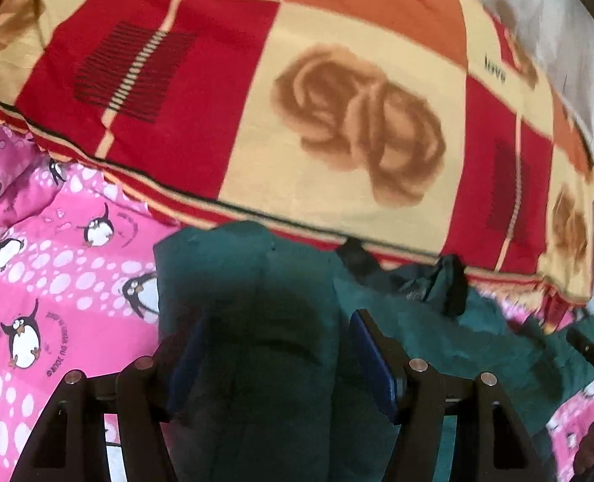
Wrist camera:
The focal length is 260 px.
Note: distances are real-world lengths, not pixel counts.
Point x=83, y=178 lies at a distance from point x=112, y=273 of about thirteen centimetres.
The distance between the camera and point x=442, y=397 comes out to six centimetres.
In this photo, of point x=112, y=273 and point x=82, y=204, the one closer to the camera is point x=112, y=273.
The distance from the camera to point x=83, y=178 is twenty-one centimetres.
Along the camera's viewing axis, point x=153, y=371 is six centimetres out.
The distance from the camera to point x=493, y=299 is thirty-one centimetres.
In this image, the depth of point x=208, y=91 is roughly twenty-three centimetres.
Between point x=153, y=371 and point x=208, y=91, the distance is twenty-six centimetres.
